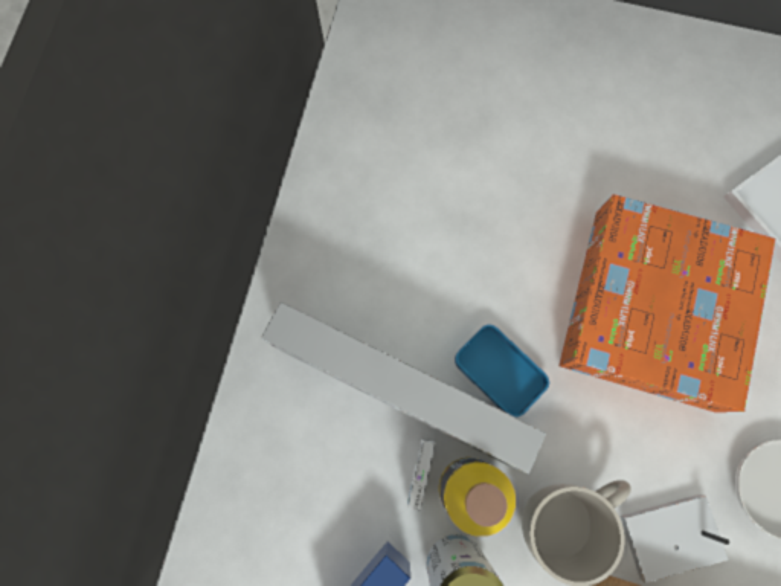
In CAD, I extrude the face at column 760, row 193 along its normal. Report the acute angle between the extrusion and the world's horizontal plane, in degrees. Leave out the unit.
90
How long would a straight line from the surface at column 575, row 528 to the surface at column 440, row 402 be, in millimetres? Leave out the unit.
189
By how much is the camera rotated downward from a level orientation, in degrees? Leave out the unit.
78
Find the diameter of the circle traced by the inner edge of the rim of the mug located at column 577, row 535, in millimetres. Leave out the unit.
70
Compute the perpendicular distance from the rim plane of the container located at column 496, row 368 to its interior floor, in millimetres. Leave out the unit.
16
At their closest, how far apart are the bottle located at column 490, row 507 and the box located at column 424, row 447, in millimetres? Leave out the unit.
14
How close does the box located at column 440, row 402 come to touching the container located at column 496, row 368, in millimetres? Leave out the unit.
6
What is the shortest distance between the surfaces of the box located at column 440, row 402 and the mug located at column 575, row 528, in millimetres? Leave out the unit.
27
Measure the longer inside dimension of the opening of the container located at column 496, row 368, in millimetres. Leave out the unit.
79
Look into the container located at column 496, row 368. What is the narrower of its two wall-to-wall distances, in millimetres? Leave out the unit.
48
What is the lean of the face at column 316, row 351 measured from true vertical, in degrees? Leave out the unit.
90
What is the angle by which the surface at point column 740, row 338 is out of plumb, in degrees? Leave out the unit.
90
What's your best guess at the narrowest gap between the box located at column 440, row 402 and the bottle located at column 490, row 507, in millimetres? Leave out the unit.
7
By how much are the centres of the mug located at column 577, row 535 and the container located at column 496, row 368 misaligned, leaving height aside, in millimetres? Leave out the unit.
146
